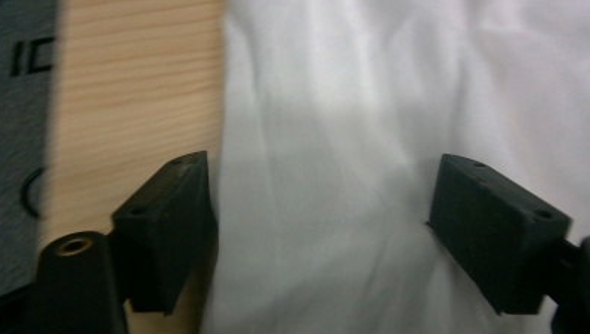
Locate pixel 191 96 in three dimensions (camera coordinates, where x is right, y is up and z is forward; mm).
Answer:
(-44, 30, 135)

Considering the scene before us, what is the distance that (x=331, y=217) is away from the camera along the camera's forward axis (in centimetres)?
10.5

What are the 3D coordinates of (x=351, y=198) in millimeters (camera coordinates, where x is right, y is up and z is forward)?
(19, -11, 109)

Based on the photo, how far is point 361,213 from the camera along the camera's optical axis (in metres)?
0.107

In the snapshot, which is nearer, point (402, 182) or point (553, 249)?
point (553, 249)

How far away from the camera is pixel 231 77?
0.129 m

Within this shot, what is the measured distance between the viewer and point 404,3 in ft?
0.501

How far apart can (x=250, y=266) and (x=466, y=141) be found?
0.093m

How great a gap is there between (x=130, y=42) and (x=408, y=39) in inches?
5.02

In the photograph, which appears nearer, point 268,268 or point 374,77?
point 268,268

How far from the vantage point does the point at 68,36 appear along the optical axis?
0.147m

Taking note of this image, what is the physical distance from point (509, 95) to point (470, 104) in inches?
0.82

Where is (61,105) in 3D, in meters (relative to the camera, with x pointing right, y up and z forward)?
(-0.101, 0.027, 0.137)

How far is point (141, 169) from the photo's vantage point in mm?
131

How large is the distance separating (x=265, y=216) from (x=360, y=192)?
3.3 centimetres

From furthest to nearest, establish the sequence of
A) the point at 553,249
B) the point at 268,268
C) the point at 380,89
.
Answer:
1. the point at 380,89
2. the point at 268,268
3. the point at 553,249

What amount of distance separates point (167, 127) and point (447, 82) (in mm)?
119

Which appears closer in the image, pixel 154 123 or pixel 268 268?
pixel 268 268

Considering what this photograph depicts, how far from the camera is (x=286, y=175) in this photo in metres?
0.111

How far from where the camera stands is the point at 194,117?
125 mm

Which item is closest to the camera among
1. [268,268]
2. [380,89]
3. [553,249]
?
[553,249]

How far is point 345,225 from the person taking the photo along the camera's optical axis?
10.4cm
